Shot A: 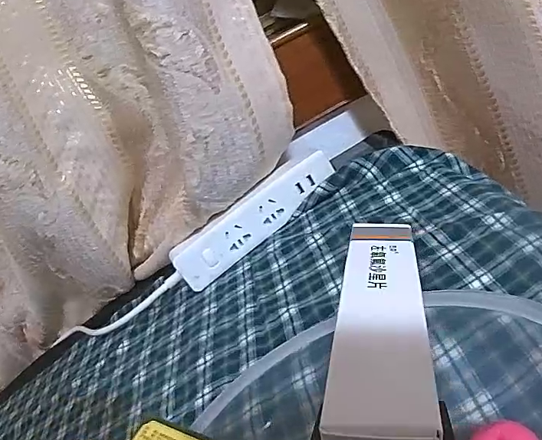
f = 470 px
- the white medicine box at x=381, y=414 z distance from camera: 2.9 inches
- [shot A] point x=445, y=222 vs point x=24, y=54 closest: Point x=445, y=222
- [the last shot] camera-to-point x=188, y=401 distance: 12.4 inches
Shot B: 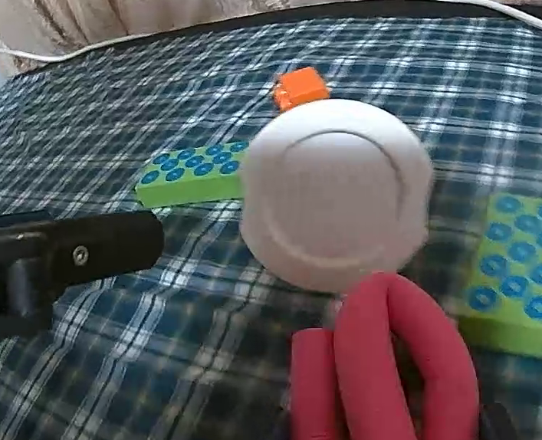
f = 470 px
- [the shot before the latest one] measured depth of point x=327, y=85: 21.8 inches
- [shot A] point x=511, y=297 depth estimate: 7.1 inches
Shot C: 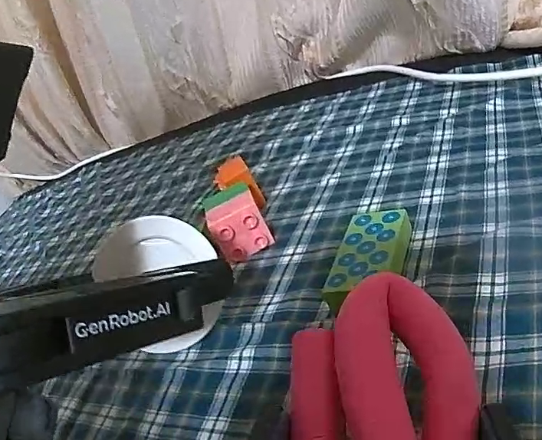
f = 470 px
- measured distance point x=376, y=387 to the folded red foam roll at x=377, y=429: 0.4 inches
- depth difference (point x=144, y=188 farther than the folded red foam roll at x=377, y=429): 15.8 inches
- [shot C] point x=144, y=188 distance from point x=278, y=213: 8.9 inches
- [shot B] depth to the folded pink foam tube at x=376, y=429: 3.7 inches
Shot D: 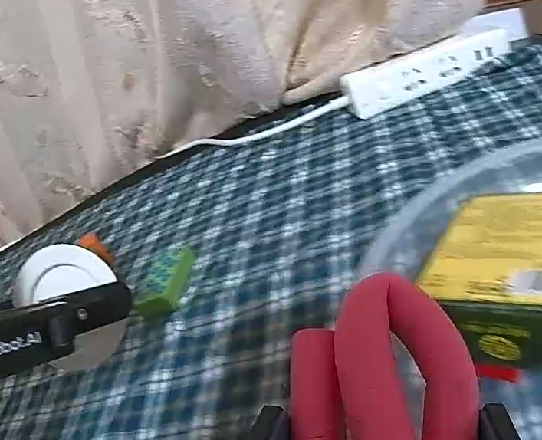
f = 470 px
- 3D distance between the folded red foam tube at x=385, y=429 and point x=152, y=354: 9.0 inches
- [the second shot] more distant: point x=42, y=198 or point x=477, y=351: Point x=42, y=198
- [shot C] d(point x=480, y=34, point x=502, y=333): 12.8 inches
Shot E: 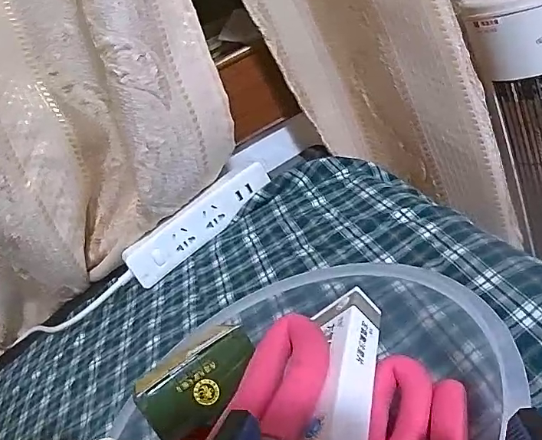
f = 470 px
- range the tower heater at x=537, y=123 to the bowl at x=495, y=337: 17.2 inches
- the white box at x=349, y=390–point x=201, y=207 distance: 14.5 inches
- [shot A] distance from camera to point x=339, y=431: 2.9 inches
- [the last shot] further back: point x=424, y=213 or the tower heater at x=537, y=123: The tower heater at x=537, y=123
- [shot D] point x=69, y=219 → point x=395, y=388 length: 26.2 inches
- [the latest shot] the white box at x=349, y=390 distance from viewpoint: 6.7 inches
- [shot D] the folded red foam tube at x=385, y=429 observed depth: 3.8 inches
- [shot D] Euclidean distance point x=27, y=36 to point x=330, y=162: 18.7 inches
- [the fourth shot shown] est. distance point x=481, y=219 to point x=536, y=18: 19.7 inches
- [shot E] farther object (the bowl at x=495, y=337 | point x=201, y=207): Point x=201, y=207
